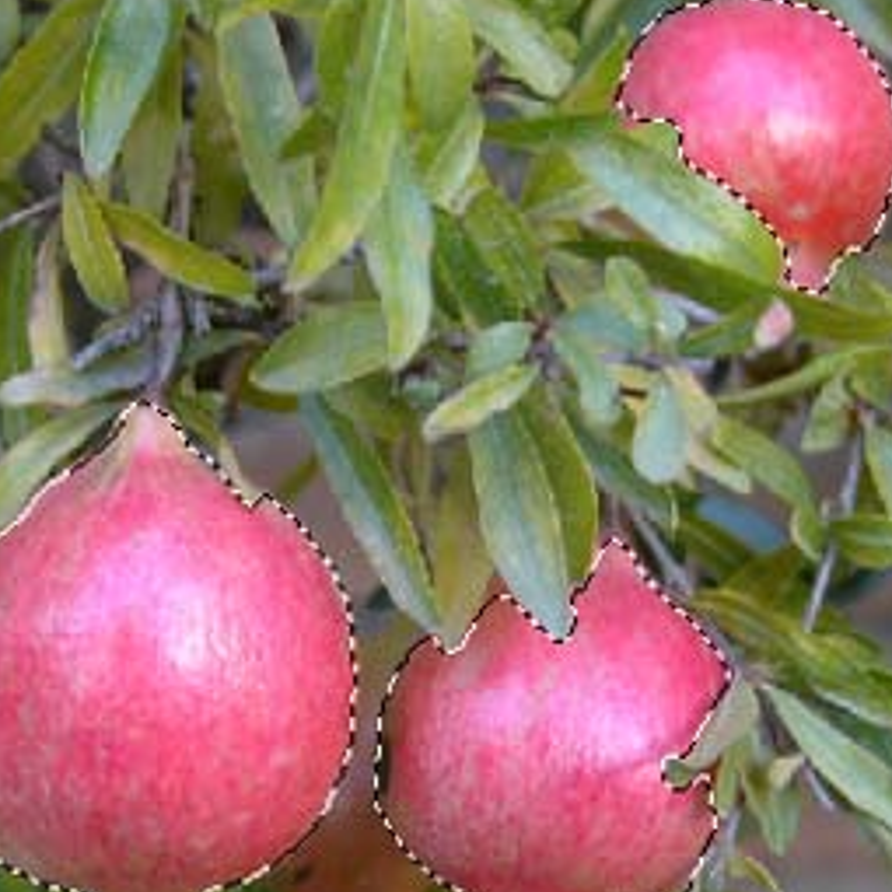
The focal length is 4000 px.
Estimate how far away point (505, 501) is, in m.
0.692
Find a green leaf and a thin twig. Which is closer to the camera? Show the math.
Green leaf: at (362, 131), depth ≈ 65.3 cm
Thin twig: at (830, 547), depth ≈ 77.2 cm
Comparison: 65.3 < 77.2
Answer: green leaf
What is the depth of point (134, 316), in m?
0.715
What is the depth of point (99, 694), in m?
0.644
